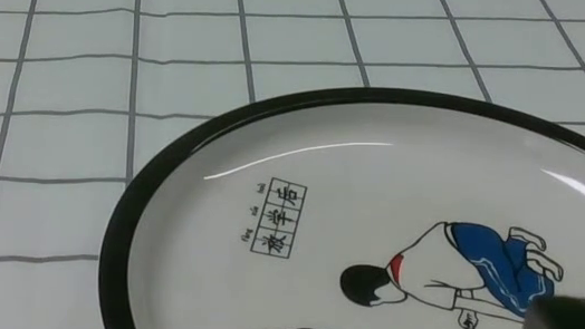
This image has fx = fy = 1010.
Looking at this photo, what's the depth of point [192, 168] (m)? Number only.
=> 0.331
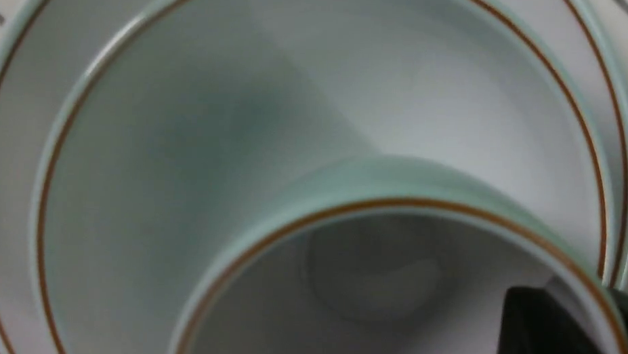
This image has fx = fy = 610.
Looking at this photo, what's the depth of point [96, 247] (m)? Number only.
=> 0.172
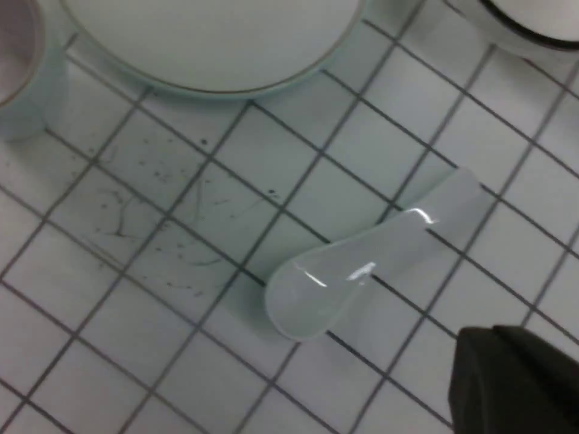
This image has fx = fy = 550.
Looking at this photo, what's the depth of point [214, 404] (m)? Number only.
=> 0.282
